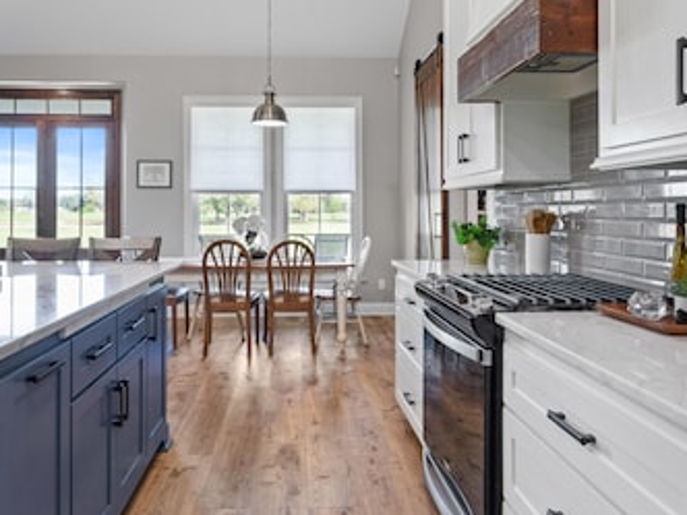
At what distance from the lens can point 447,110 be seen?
3123 mm

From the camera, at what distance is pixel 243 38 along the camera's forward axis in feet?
19.0

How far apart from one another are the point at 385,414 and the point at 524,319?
190 cm

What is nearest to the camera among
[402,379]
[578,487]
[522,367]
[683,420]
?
[683,420]

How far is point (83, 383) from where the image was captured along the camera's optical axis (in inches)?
66.5

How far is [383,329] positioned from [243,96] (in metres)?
2.90

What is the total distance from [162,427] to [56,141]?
5.22m

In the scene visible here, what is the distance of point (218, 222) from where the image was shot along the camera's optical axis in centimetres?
625

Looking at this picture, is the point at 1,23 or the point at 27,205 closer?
the point at 1,23

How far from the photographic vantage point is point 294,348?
4.78 m

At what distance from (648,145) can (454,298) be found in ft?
2.44

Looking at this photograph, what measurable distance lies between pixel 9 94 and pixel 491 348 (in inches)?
279

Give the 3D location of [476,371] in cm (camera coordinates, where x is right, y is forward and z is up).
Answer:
(38, 173, -32)

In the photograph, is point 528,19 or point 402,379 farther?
point 402,379

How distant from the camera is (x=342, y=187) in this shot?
20.6 ft

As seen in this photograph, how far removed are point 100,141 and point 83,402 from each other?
5798mm

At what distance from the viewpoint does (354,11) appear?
5.44 meters

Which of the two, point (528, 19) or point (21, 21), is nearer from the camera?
point (528, 19)

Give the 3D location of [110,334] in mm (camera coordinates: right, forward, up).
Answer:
(-788, 1926, -252)

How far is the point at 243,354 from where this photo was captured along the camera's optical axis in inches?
180

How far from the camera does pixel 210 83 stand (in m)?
6.04

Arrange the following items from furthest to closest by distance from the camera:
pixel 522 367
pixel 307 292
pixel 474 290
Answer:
1. pixel 307 292
2. pixel 474 290
3. pixel 522 367

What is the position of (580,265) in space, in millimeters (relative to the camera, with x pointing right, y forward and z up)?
(958, 2408, -23)
